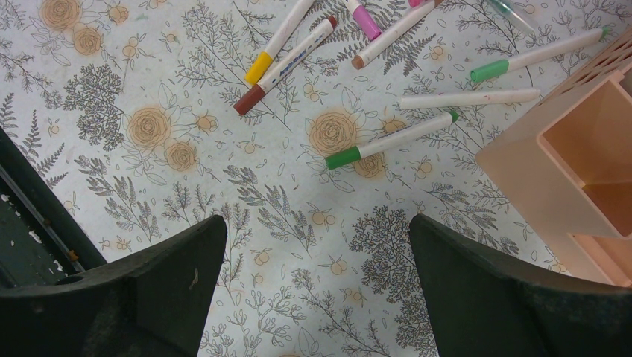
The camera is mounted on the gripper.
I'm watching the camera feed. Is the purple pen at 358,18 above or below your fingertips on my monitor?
The purple pen at 358,18 appears above the fingertips in the photo.
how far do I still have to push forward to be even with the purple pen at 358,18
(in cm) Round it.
Looks like 22 cm.
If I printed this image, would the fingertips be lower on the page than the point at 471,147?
Yes.
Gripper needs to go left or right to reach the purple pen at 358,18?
Right for the purple pen at 358,18.
